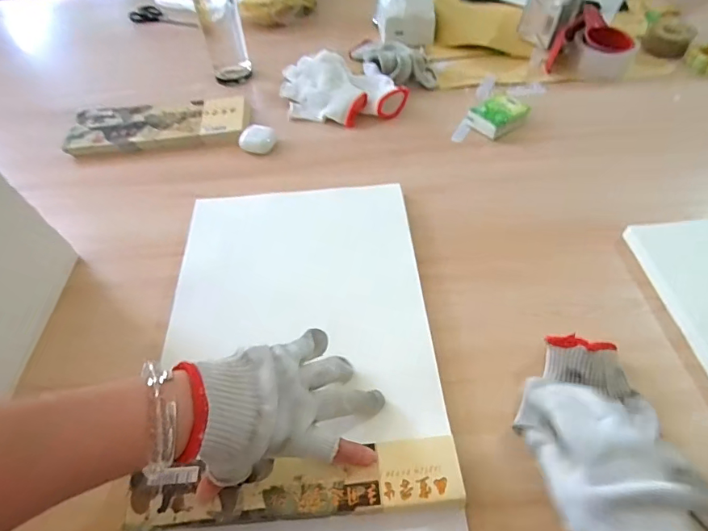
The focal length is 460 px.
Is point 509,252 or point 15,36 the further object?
point 15,36

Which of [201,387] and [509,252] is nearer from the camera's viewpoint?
[201,387]

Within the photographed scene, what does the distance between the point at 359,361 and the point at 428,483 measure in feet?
0.405

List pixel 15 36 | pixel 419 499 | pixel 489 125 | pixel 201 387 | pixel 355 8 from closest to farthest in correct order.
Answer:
pixel 201 387 < pixel 419 499 < pixel 489 125 < pixel 355 8 < pixel 15 36

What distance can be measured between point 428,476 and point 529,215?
355 millimetres

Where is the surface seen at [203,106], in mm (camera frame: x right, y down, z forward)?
(-237, -250, 721)

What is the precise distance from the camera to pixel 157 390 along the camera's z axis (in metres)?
0.270

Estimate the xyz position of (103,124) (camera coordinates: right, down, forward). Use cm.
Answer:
(-37.5, -21.1, 68.8)

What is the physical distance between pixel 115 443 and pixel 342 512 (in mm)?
181

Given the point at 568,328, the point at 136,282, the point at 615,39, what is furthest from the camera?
the point at 615,39

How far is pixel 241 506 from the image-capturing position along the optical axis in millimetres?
355

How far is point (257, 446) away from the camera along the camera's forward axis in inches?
12.47

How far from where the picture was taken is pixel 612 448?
0.948ft

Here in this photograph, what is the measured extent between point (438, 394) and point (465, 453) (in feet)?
0.173

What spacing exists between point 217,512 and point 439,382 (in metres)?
0.210

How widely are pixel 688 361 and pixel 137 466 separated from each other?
473mm

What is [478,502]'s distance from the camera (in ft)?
1.200

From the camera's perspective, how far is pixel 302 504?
13.75 inches

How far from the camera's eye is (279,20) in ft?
2.952

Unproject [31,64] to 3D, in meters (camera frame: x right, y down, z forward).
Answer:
(-0.799, -0.497, 1.137)

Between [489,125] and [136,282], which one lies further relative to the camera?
[489,125]

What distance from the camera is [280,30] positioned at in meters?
0.902

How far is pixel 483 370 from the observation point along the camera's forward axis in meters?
0.433
